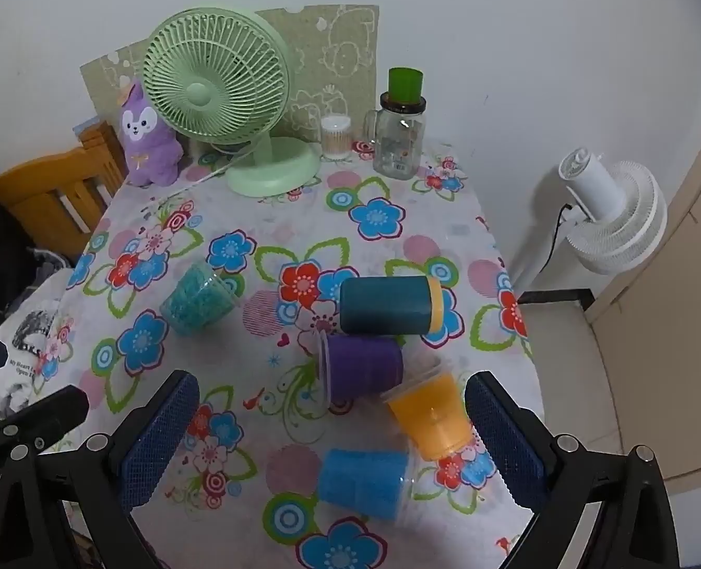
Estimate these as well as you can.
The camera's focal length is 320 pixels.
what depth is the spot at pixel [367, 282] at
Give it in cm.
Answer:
about 34.6 cm
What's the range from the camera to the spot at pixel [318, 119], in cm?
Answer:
about 57.1 cm
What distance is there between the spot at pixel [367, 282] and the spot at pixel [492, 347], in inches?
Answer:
about 6.8 in
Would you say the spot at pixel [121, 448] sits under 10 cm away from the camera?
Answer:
yes
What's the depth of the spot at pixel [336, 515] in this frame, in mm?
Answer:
about 253 mm
